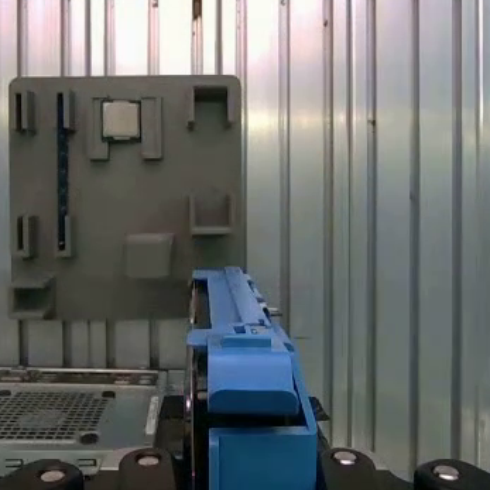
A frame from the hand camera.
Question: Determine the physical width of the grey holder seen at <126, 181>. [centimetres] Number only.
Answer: 20.8

